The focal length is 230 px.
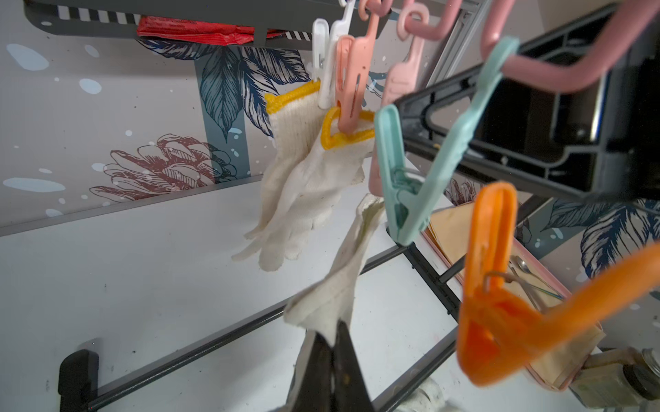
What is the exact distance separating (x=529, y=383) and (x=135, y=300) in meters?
0.688

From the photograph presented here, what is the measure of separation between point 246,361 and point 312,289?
345 millimetres

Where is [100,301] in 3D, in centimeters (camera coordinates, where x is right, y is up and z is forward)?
(-34.7, -14.3, 35.2)

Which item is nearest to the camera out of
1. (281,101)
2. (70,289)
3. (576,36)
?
(576,36)

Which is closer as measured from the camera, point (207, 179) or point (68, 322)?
point (68, 322)

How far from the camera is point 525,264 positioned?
0.593m

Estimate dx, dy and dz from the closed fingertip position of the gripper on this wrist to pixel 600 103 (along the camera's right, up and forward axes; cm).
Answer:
(9.6, 8.3, -1.3)

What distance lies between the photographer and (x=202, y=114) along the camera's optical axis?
1.555 ft

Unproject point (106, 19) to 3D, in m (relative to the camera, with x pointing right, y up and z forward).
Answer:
(-0.205, 0.157, 0.213)

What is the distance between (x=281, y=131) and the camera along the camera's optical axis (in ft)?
0.610

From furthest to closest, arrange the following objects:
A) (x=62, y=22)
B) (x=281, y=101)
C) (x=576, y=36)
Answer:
(x=62, y=22) → (x=281, y=101) → (x=576, y=36)

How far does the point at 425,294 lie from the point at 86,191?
701 millimetres

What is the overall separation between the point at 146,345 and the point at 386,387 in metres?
0.363

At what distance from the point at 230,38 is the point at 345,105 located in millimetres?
206

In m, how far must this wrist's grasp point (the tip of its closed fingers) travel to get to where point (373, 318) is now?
0.376

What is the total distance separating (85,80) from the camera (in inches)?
13.94

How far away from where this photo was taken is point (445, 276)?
468mm

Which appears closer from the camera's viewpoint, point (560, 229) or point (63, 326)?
point (63, 326)

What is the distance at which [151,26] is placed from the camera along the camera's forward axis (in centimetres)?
22.7

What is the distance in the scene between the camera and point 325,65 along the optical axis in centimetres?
16.5

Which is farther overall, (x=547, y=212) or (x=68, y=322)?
(x=547, y=212)

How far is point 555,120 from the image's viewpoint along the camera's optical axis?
0.093m

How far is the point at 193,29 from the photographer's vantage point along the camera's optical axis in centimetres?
24.5

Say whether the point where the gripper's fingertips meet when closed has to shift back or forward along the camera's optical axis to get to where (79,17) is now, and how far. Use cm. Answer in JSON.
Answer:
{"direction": "forward", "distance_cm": 11.0}

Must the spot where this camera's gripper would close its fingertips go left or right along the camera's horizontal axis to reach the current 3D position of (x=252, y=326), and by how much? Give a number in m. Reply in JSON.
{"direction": "left", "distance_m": 0.122}

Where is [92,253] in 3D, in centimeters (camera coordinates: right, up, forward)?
(-40.0, -8.4, 39.2)

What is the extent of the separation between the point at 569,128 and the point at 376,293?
42.3cm
